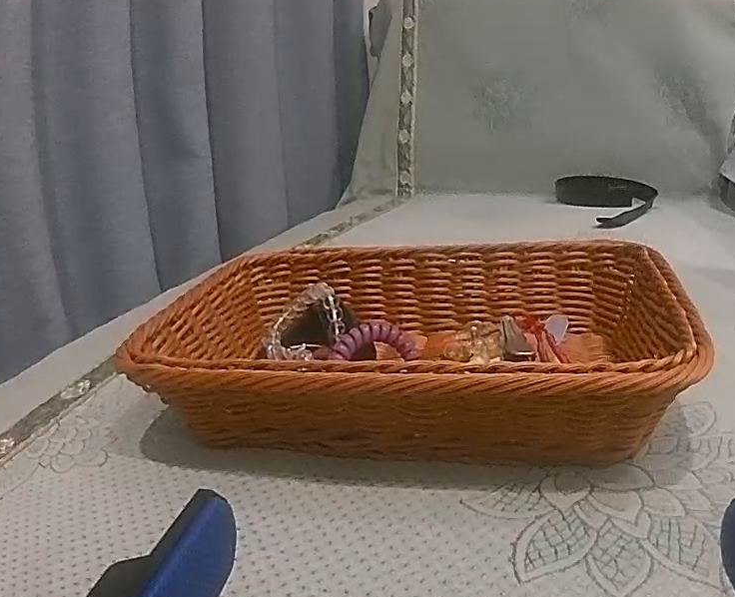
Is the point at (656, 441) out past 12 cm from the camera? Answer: Yep
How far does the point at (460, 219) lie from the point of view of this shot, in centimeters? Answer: 89.9
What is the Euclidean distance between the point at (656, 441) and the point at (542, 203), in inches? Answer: 30.4
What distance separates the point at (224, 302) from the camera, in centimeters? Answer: 40.0
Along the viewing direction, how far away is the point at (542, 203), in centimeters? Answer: 99.6
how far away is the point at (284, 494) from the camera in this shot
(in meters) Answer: 0.275
